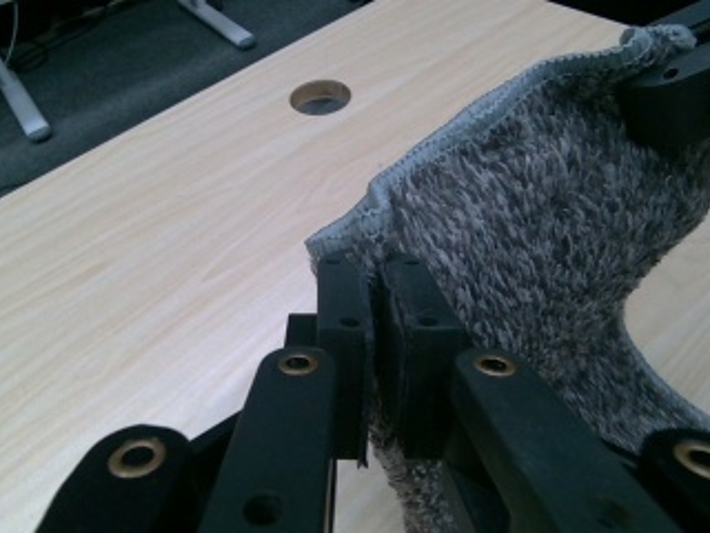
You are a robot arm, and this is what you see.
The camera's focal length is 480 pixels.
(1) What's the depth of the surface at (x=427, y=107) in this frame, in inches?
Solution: 14.7 inches
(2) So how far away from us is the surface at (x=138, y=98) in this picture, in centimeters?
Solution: 151.6 centimeters
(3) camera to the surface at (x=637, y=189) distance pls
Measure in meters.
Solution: 0.121 meters
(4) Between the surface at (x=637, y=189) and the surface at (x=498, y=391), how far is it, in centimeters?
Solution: 8.2 centimeters
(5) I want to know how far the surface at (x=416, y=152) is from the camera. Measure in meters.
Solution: 0.102 meters
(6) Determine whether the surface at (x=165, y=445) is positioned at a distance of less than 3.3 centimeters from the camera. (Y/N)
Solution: N
